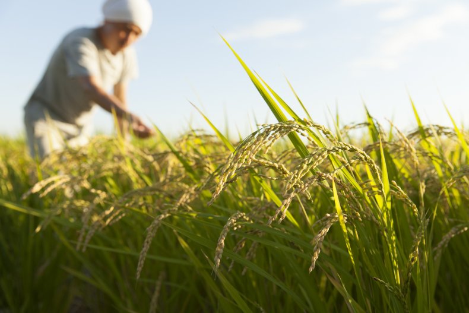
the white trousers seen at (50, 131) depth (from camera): 447 cm
